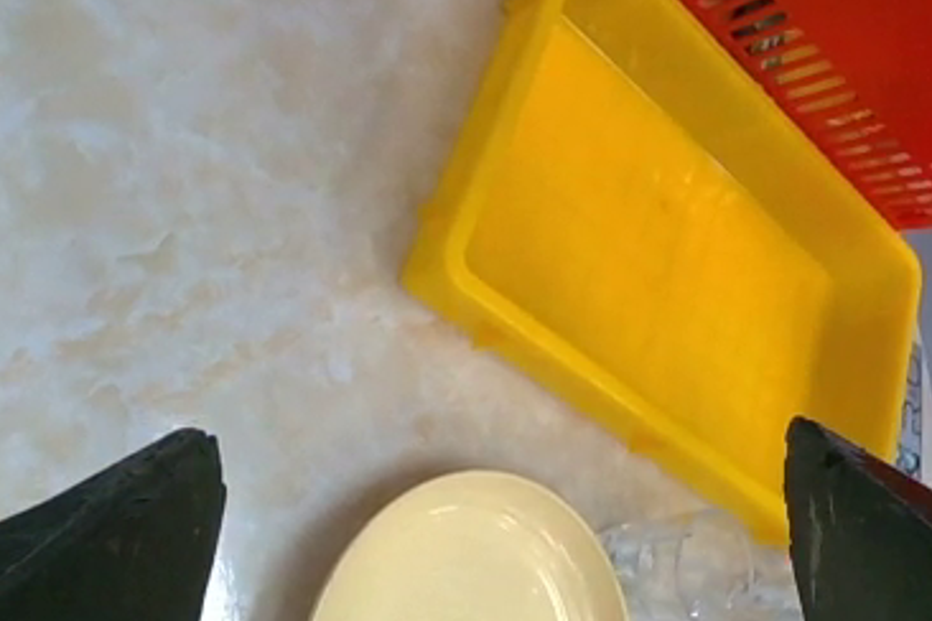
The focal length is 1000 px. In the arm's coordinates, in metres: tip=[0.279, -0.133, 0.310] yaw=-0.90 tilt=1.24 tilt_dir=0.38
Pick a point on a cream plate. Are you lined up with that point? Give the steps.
Cream plate: pixel (431, 601)
Where the gripper would land if it went straight down: (9, 538)
Gap right in the image ~ 0.192 m
Gap up in the image ~ -0.023 m
Image right, in the arm's axes = (cos(yaw), sin(yaw)) = (cos(-0.90), sin(-0.90)) = (0.622, -0.783)
Image up, in the arm's axes = (-sin(yaw), cos(yaw)) = (0.783, 0.622)
Move = gap right * image right + gap up * image up = 0.192 * (0.622, -0.783) + (-0.023) * (0.783, 0.622) = (0.101, -0.165) m
New position = tip + move = (0.279, -0.133) + (0.101, -0.165) = (0.380, -0.298) m
Distance to move = sqrt(0.101**2 + (-0.165)**2) = 0.193 m
Lined up (within 0.02 m)? 0.193 >= 0.02, so no
